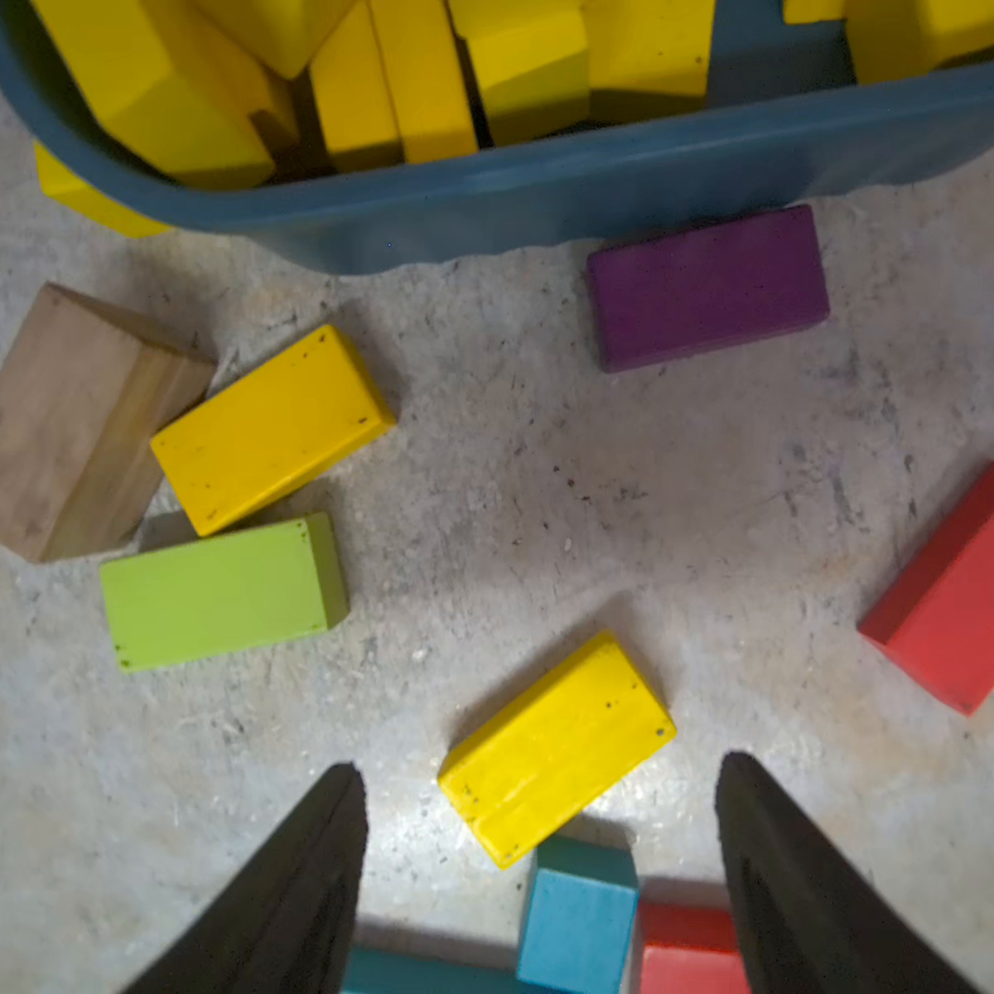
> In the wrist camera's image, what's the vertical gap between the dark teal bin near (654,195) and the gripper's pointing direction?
87 mm up
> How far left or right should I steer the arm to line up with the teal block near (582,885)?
12 mm to the right
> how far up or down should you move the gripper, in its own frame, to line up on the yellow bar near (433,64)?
110 mm up
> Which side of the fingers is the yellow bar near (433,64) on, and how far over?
23 mm to the left
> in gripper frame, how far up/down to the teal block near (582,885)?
66 mm down
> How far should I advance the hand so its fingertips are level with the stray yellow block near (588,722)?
about 44 mm
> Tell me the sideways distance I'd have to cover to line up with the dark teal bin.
26 mm to the right
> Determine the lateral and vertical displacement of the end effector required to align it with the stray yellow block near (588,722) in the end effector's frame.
13 mm to the right, 30 mm down
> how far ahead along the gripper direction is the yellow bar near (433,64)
about 77 mm
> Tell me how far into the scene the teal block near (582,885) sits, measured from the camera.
about 148 mm
